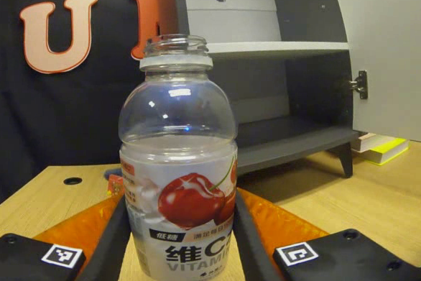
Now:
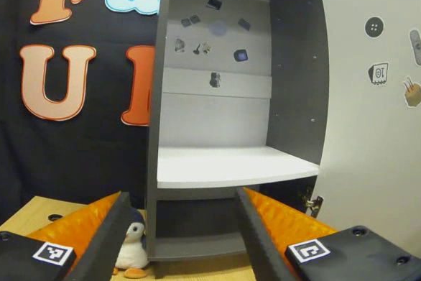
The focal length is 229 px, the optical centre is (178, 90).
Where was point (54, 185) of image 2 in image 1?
[67, 144]
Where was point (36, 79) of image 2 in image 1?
[39, 35]
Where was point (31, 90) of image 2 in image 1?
[35, 48]
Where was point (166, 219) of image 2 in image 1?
hidden
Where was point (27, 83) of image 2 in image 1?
[29, 41]
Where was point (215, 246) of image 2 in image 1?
[271, 147]
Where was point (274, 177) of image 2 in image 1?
[310, 43]
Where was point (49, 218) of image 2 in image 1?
[66, 181]
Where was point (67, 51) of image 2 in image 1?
[68, 1]
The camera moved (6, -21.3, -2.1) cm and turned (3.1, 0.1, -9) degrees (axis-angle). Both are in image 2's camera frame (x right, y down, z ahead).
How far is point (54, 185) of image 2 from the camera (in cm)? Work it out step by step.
In image 1: (67, 144)
Lens distortion: too large to triangulate
Estimated depth ≈ 72.1 cm
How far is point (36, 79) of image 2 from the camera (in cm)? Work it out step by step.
In image 1: (39, 35)
Lens distortion: too large to triangulate
Estimated depth ≈ 71.8 cm
